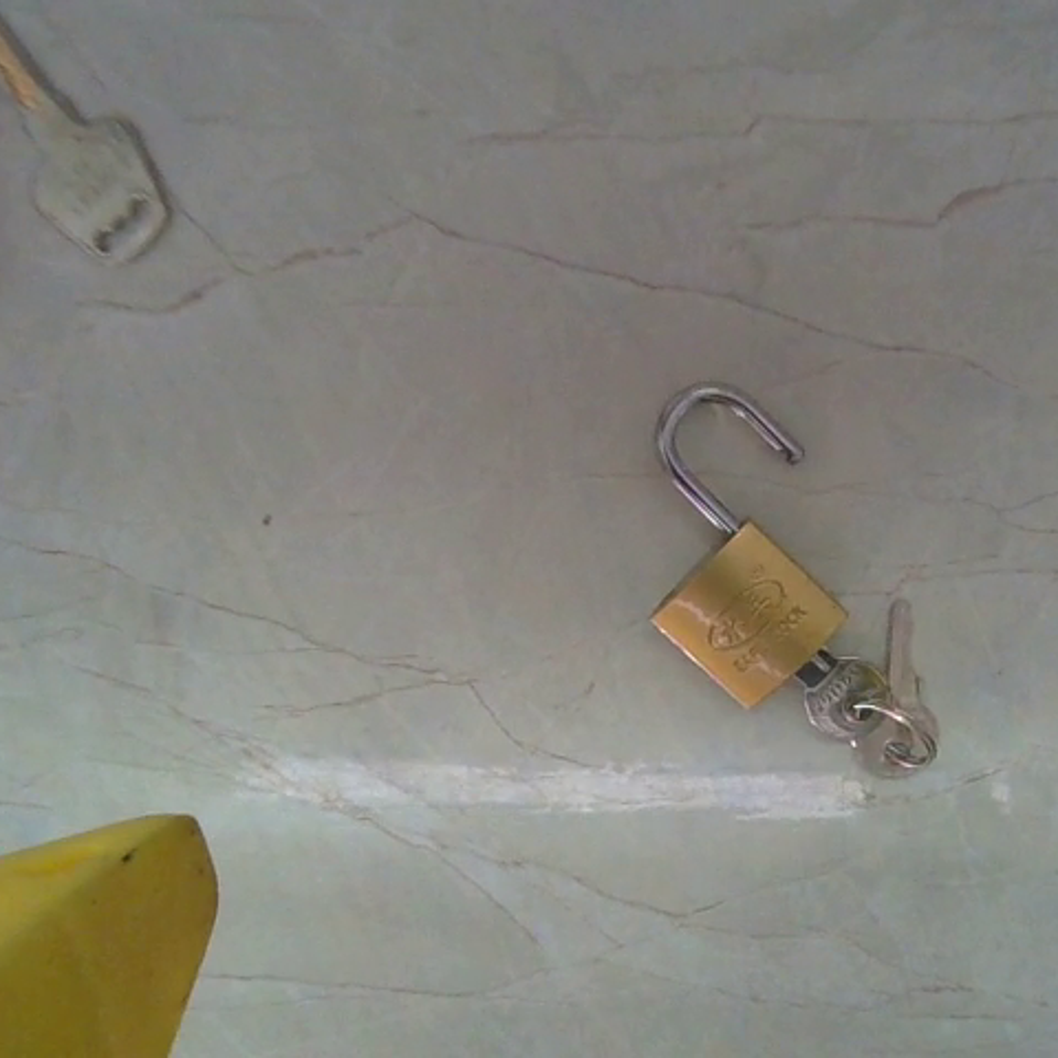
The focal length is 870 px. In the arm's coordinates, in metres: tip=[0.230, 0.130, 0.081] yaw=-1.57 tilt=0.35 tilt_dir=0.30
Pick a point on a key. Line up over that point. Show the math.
Key: pixel (843, 699)
Spot straight below the gripper: (680, 671)
Offset right in the image ≈ 0.029 m
Offset up in the image ≈ -0.004 m
Image right, in the arm's axes = (cos(yaw), sin(yaw)) = (cos(-1.57), sin(-1.57)) = (0.001, -1.000)
Image up, in the arm's axes = (-sin(yaw), cos(yaw)) = (1.000, 0.001)
Move = offset right * image right + offset up * image up = 0.029 * (0.001, -1.000) + (-0.004) * (1.000, 0.001) = (-0.004, -0.029) m
New position = tip + move = (0.230, 0.130) + (-0.004, -0.029) = (0.226, 0.101) m
Length of the move = sqrt((-0.004)^2 + (-0.029)^2) = 0.029 m
Lined up to begin with (within 0.02 m)? 0.029 >= 0.02, so no
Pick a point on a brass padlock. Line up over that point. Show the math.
Brass padlock: pixel (746, 613)
Spot straight below the gripper: (680, 671)
Offset right in the image ≈ 0.012 m
Offset up in the image ≈ 0.014 m
Image right, in the arm's axes = (cos(yaw), sin(yaw)) = (cos(-1.57), sin(-1.57)) = (0.001, -1.000)
Image up, in the arm's axes = (-sin(yaw), cos(yaw)) = (1.000, 0.001)
Move = offset right * image right + offset up * image up = 0.012 * (0.001, -1.000) + 0.014 * (1.000, 0.001) = (0.014, -0.012) m
New position = tip + move = (0.230, 0.130) + (0.014, -0.012) = (0.244, 0.118) m
Length of the move = sqrt(0.014^2 + (-0.012)^2) = 0.018 m
Lined up to begin with (within 0.02 m)? 0.018 < 0.02, so yes
